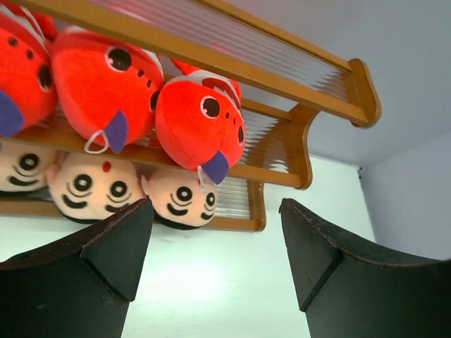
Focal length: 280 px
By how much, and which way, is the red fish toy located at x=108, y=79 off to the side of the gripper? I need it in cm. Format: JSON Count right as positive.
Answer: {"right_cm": -9.8}
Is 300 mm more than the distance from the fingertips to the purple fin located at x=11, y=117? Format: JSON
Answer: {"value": true}
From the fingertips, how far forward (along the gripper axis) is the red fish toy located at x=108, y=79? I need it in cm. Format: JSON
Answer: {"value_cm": 13.4}
